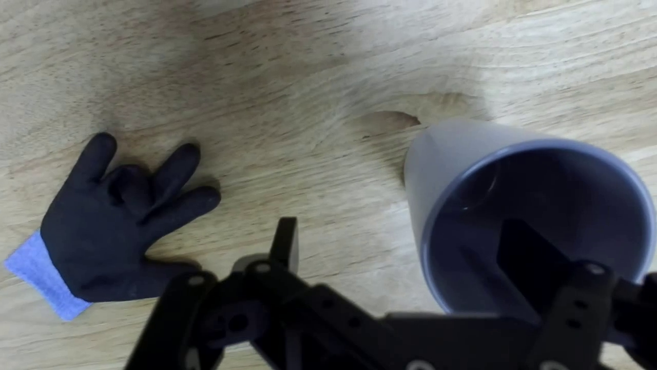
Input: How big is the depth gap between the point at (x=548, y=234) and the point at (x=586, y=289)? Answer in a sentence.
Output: The point at (x=548, y=234) is 3.6 in farther back.
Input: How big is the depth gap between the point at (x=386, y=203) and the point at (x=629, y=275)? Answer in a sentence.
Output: The point at (x=386, y=203) is 5.1 in farther back.
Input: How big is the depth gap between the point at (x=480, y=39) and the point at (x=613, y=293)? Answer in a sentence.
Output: The point at (x=480, y=39) is 5.2 in farther back.
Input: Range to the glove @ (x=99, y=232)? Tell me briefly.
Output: Looks like 11.0 in.
